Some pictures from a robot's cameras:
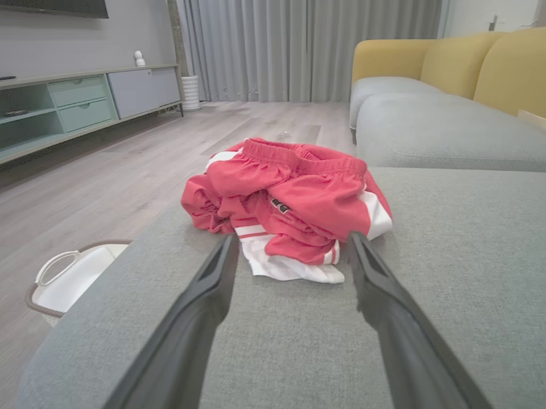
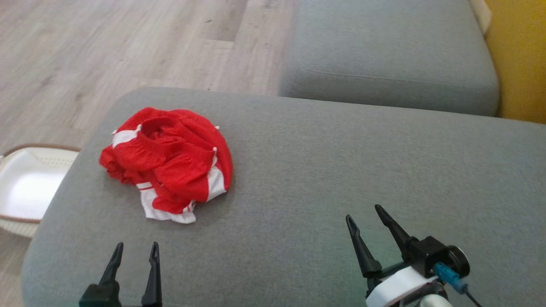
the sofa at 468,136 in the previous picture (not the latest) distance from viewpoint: 0.71 m
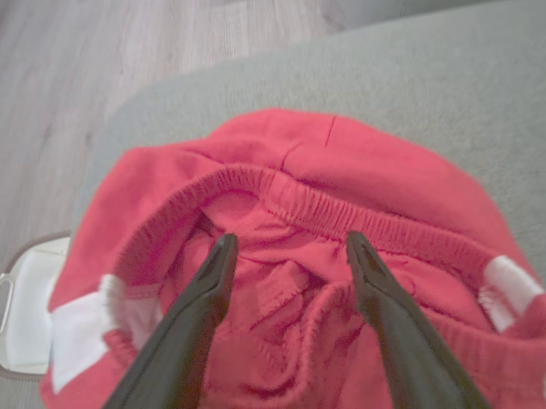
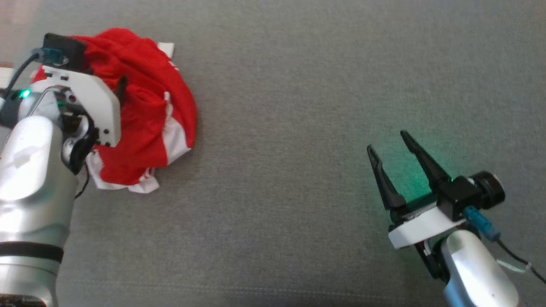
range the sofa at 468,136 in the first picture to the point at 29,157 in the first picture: 2.47 m
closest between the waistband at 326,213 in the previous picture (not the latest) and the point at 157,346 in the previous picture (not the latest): the point at 157,346 in the previous picture (not the latest)
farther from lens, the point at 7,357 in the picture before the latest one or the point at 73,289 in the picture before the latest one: the point at 7,357 in the picture before the latest one
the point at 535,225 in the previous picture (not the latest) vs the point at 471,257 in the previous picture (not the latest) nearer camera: the point at 471,257 in the previous picture (not the latest)
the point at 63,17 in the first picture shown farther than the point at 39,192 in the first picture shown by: 0.65 m
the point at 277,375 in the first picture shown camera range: 0.19 m
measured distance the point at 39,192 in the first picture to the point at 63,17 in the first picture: 1.51 m
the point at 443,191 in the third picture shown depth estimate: 0.10 m
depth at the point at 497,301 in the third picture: 0.09 m
